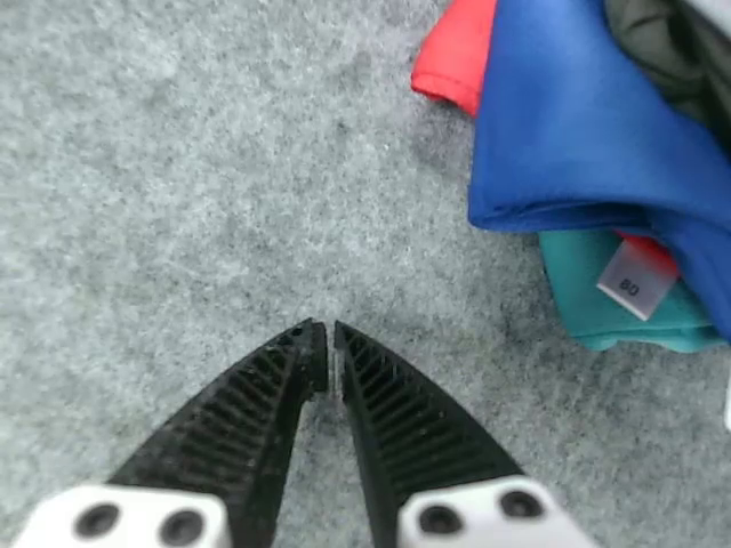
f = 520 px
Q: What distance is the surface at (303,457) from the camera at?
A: 13.1 cm or so.
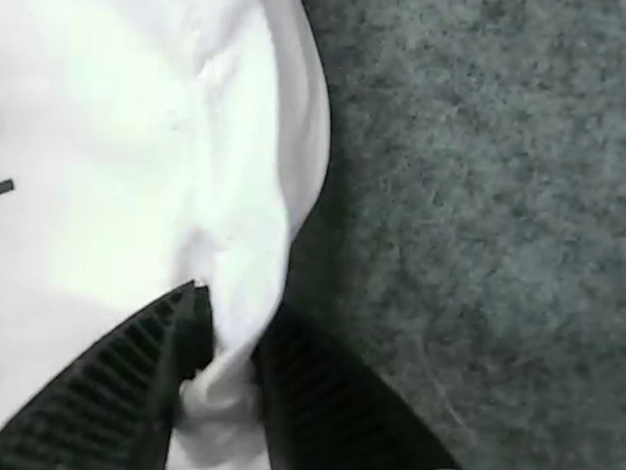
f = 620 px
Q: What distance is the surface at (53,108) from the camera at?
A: 14.1 cm or so.
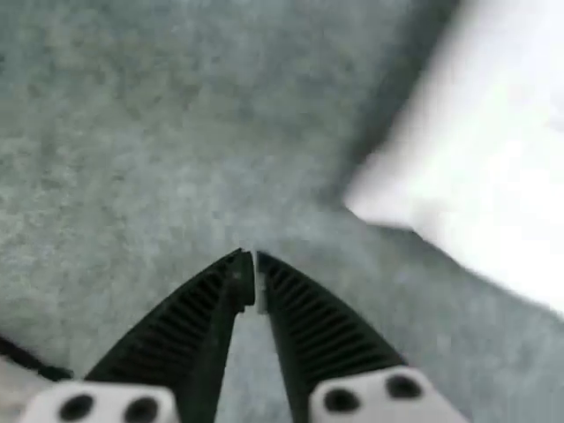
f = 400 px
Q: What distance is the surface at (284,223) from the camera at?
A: 15.8 cm or so.
